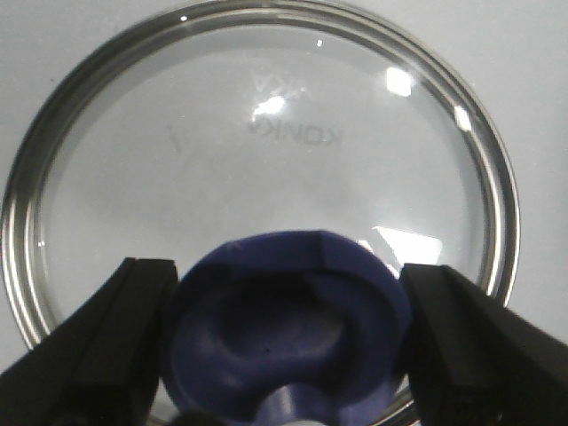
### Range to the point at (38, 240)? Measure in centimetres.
Its depth is about 15.3 centimetres.

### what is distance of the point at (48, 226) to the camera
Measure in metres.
Around 0.153 metres.

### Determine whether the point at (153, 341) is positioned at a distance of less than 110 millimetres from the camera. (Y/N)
Y

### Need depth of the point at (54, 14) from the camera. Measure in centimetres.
Somewhere near 13.8 centimetres.

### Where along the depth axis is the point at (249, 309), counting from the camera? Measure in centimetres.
Estimated at 10.0 centimetres.

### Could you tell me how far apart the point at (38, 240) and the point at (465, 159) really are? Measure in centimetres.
Around 15.6 centimetres, point to point.

